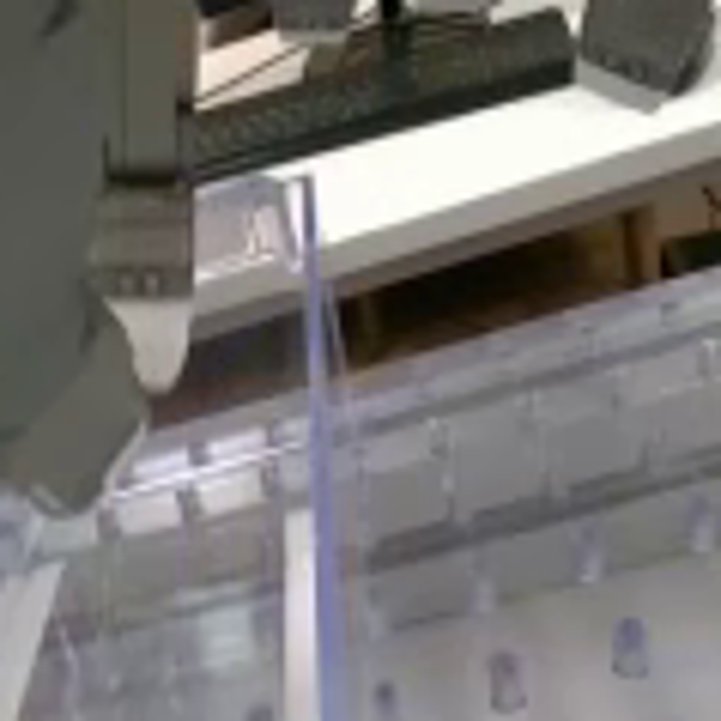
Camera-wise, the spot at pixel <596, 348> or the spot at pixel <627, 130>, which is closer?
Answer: The spot at pixel <596, 348>
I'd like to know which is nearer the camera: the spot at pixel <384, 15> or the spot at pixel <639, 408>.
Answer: The spot at pixel <639, 408>
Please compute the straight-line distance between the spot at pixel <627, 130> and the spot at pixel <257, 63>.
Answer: 55.3 cm
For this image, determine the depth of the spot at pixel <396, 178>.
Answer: 60.0 cm
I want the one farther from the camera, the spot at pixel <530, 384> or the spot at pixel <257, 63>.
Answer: The spot at pixel <257, 63>
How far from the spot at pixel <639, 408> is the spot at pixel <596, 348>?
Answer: 2.9 cm
